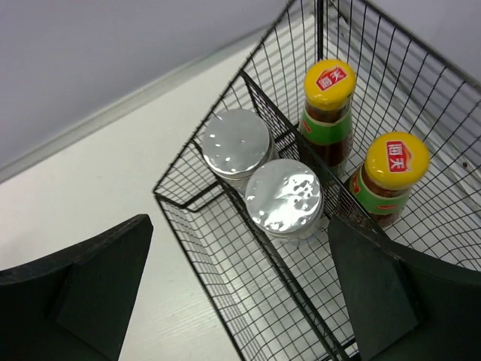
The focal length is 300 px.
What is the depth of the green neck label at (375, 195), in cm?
20.8
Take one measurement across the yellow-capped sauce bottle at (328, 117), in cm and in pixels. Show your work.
Actual size ~ 3.6 cm
Edge pixels: (302, 116), (350, 119)
Apparent size = sqrt((350 - 302)**2 + (119 - 116)**2) = 48 px
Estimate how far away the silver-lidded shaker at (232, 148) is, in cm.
23.7
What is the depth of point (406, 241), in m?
0.350
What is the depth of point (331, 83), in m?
0.187
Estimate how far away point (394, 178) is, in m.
0.162
